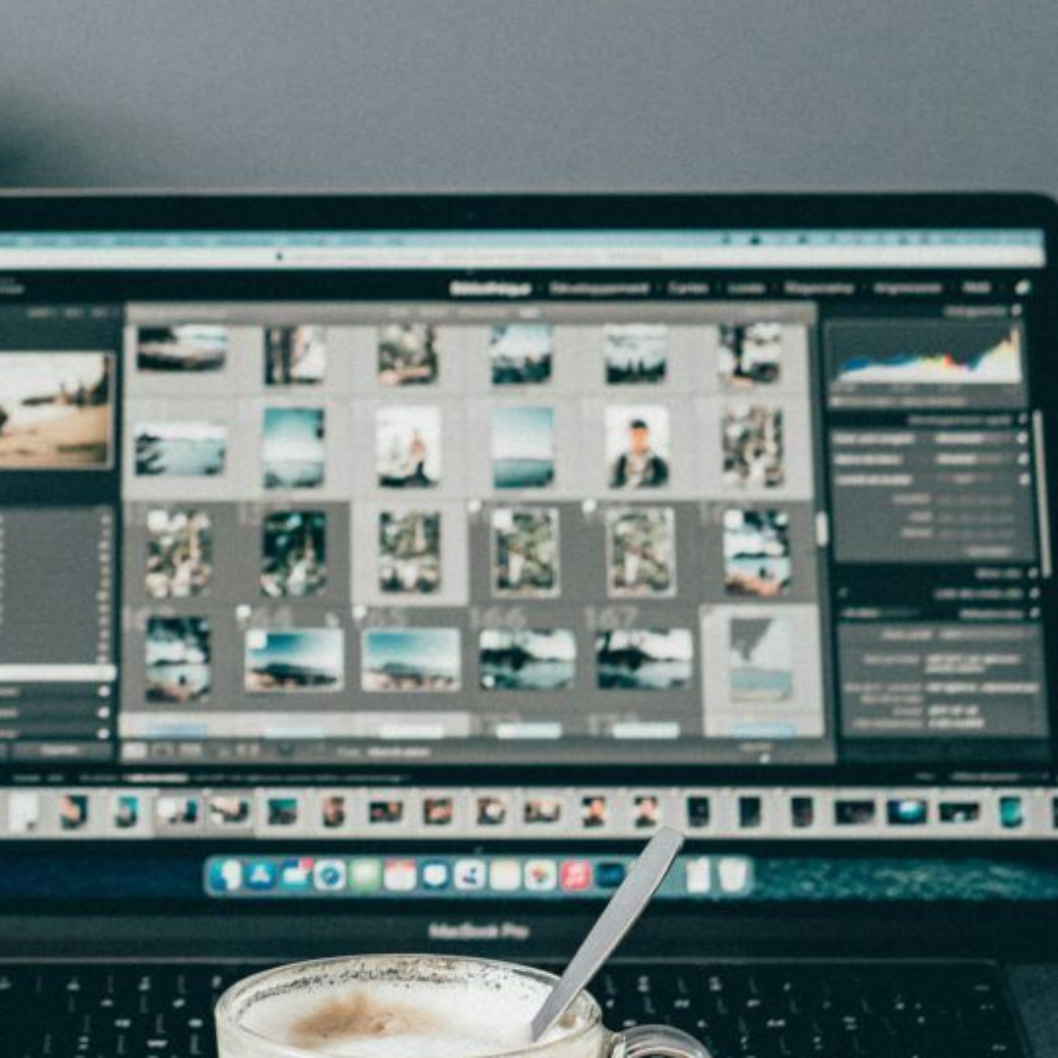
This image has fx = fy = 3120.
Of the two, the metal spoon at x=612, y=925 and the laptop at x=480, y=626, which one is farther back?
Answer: The laptop, I'd say.
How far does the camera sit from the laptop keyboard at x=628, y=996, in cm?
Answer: That's 82.2 cm.
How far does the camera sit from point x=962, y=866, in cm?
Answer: 86.7 cm, roughly.
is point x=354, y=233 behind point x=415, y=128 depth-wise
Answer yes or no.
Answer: No
